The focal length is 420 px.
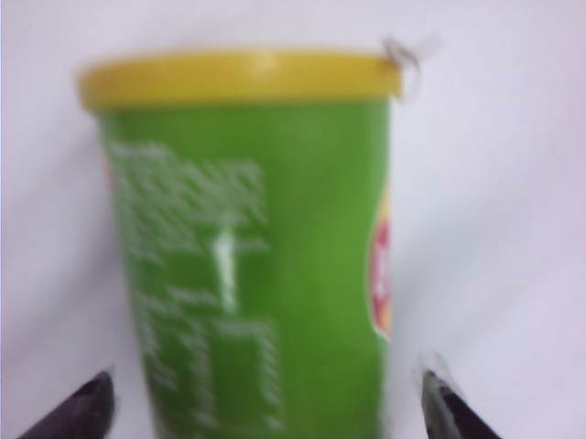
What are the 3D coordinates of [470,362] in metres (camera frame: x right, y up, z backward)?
(0.071, -0.059, -0.172)

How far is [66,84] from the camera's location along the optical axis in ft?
0.407

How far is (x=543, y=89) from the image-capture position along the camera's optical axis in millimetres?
150

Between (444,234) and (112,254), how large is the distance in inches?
4.65

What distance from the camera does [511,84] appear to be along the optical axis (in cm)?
14.7

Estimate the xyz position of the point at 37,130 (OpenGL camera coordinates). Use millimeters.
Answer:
(-78, 26, -126)

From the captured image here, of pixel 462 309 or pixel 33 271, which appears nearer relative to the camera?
pixel 33 271

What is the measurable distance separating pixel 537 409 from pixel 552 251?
73 mm

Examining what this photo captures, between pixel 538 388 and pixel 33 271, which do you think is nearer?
pixel 33 271

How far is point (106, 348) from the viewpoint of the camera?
0.145 m

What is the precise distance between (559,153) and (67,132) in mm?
171

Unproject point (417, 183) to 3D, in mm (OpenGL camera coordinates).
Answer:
(43, 13, -150)

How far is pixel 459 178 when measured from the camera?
0.152 meters

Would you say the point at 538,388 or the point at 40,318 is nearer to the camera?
the point at 40,318

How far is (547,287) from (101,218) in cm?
17.1

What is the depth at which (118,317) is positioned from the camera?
0.470 ft

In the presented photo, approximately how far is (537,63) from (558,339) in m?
0.113

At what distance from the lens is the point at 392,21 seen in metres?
0.135

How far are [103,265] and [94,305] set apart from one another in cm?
1.5

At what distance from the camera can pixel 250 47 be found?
0.130 metres

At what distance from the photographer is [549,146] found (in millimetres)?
156
